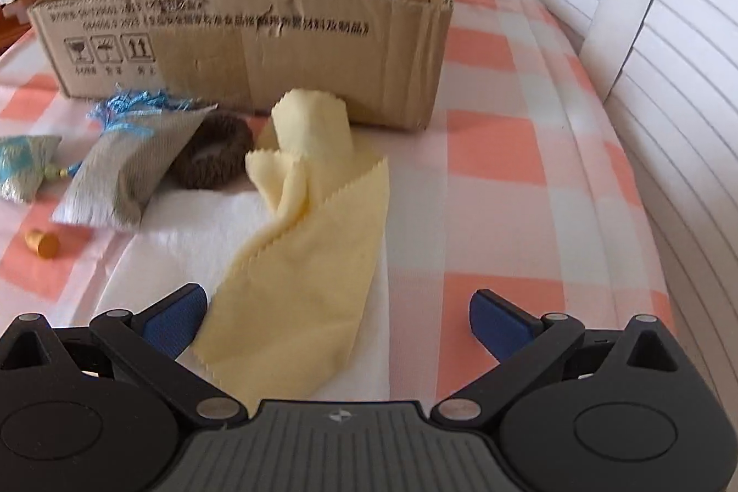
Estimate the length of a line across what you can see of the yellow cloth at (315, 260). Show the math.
Physical span ≈ 4.7 cm
Endpoints: (247, 241), (373, 277)
Span in the image = sqrt((373 - 247)^2 + (277 - 241)^2) = 131 px
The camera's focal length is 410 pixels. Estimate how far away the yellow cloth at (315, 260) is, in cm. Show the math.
Distance from the camera = focal length * physical span / span in the image = 410 * 4.7 / 131 = 14.7 cm
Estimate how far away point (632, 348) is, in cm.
7.0
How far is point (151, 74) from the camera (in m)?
0.210
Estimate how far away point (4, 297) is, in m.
0.145
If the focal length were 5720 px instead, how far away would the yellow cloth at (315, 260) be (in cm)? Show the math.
Distance from the camera = focal length * physical span / span in the image = 5720 * 4.7 / 131 = 205.2 cm
